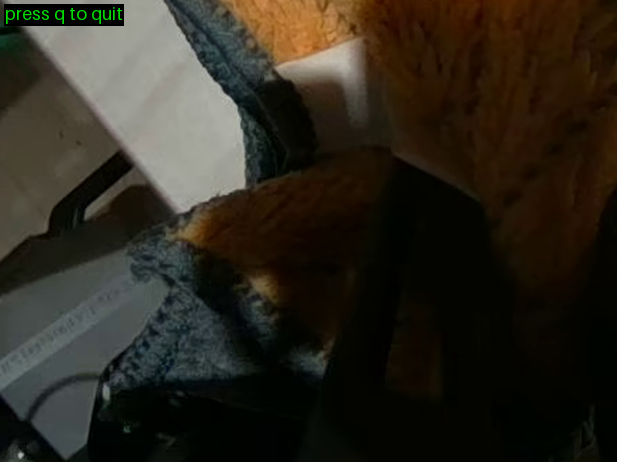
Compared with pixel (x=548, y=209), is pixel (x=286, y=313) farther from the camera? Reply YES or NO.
YES
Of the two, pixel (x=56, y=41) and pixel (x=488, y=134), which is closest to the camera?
Pixel (x=488, y=134)
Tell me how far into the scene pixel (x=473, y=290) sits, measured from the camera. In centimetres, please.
9.5 centimeters
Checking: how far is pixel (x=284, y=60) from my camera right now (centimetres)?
11.8 centimeters
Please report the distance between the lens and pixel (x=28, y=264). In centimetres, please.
79.1 centimeters
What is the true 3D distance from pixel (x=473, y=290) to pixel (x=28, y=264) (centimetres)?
73.6 centimeters
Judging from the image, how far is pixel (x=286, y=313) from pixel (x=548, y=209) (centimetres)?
3.8 centimeters
